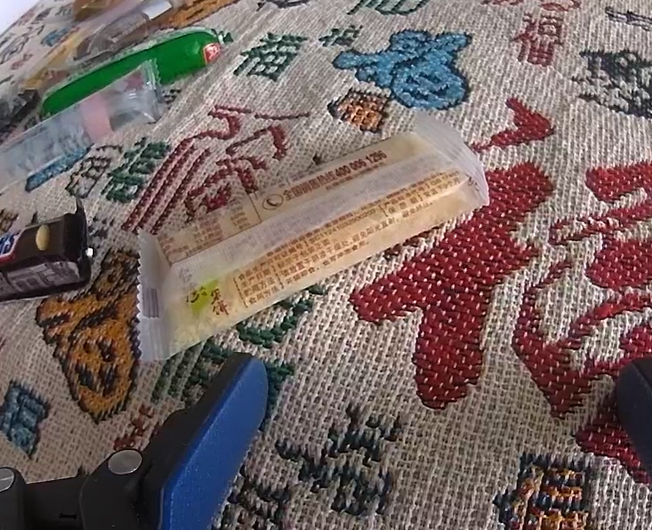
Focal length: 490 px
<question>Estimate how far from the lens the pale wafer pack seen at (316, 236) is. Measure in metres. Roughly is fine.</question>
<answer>0.12 metres.</answer>
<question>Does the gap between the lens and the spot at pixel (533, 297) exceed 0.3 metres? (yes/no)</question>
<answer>No.</answer>
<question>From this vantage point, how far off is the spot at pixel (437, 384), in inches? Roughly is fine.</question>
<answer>4 inches.</answer>
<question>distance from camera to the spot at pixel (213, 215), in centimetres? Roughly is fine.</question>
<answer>14 centimetres.</answer>
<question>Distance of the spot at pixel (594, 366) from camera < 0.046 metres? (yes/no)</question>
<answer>No.</answer>
